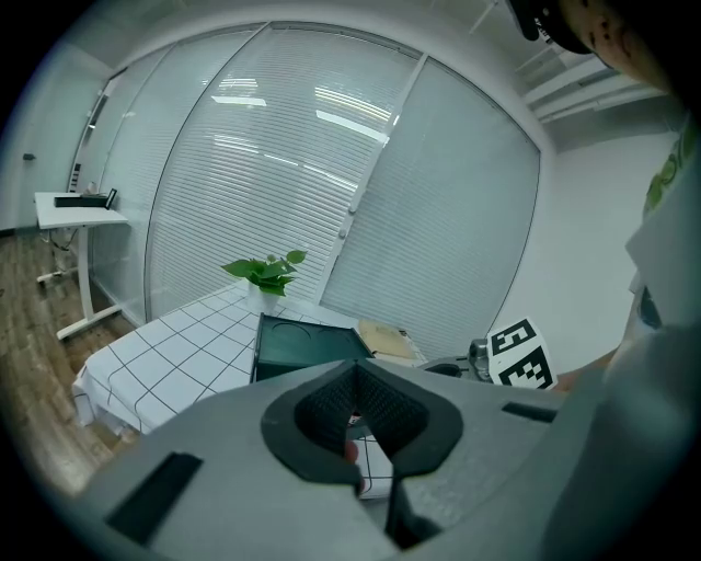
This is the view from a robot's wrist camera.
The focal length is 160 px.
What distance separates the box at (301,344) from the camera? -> 31.9 cm
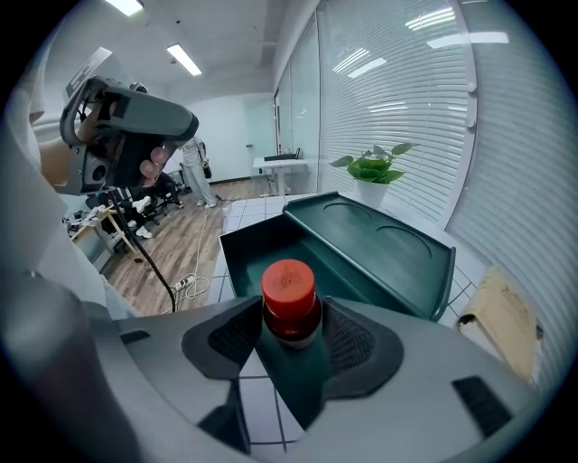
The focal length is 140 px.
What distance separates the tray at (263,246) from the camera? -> 24.0 cm
